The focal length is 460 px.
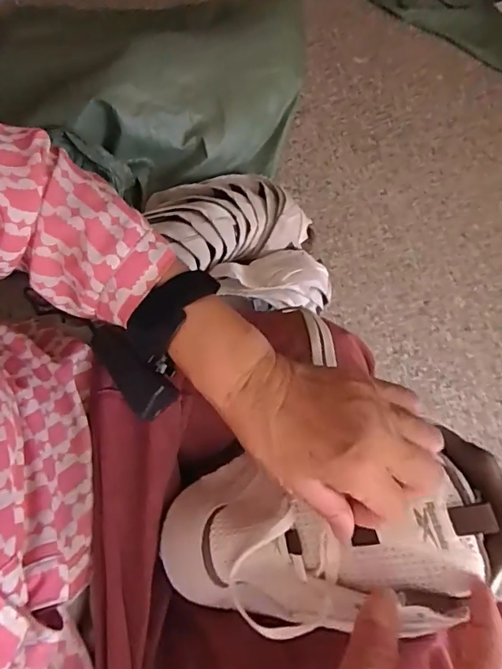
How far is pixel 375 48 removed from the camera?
4.186ft

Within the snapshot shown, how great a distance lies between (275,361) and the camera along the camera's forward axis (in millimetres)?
313

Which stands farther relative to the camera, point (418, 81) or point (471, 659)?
point (418, 81)

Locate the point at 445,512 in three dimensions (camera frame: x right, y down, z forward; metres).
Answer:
(0.111, 0.100, 0.338)

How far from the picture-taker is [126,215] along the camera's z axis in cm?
29.4

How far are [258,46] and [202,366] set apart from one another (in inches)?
30.95

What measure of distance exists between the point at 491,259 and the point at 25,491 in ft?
3.510

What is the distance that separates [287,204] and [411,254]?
0.340 m

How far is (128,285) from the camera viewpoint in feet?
0.953

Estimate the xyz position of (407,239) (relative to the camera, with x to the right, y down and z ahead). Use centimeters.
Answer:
(33.0, -22.7, 108.2)

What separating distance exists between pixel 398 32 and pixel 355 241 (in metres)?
0.772

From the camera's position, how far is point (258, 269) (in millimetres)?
847

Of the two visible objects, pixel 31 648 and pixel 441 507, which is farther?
pixel 441 507

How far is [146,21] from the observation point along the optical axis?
3.342 ft

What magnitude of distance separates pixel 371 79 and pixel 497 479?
1.156 meters

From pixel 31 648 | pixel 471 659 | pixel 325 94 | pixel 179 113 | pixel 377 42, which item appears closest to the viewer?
pixel 31 648

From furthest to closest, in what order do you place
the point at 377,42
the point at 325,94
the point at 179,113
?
the point at 377,42, the point at 325,94, the point at 179,113

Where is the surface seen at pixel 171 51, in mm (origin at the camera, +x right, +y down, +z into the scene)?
(-149, -538, 779)

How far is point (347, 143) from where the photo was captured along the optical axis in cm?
113.6

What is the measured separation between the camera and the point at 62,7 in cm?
100.9

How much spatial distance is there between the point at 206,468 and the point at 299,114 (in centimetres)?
96.7

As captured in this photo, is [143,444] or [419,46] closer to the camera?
[143,444]

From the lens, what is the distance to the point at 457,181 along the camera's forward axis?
116.9 centimetres
